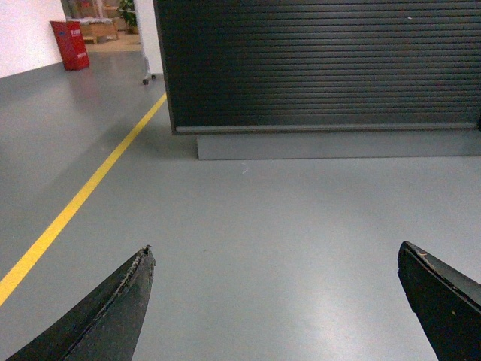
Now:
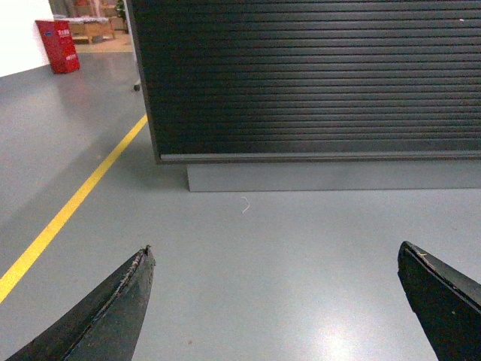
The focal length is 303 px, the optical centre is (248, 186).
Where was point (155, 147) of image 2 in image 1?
[171, 120]
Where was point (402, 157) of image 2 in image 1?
[377, 128]
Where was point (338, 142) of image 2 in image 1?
[324, 115]
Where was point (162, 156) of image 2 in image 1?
[177, 128]
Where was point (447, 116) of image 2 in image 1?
[411, 92]
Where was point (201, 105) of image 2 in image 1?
[212, 85]
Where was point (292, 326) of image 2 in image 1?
[286, 246]
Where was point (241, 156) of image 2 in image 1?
[244, 129]
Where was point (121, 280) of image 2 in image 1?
on the gripper
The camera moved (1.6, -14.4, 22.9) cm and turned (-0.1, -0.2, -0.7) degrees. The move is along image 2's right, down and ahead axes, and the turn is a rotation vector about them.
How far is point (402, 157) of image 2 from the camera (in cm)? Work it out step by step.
In image 1: (377, 128)
Lens distortion: small
Corrected for the turn = (377, 128) rotated by (0.1, 0.2, 0.7) degrees = (379, 129)
Disparity in y = 129 - 157 = -28 px
Pixels from centre = 129 - 186 = -57 px
Depth = (focal length * move down - pixels from centre * move ahead) / disparity = (303 * (-14.4) - (-57) * 22.9) / (-28) = (-4363.2 - (-1305.3)) / (-28) = -3057.9 / (-28) = 109.2 cm
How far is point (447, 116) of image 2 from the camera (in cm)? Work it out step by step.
In image 1: (411, 92)
Lens distortion: small
Corrected for the turn = (411, 92) rotated by (0.1, 0.2, 0.7) degrees = (414, 93)
Disparity in x = 414 - 447 = -33 px
Pixels from centre = 414 - 248 = 166 px
Depth = (focal length * move right - pixels from centre * move ahead) / disparity = (303 * 1.6 - 166 * 22.9) / (-33) = (484.8 - 3801.4) / (-33) = -3316.6 / (-33) = 100.5 cm
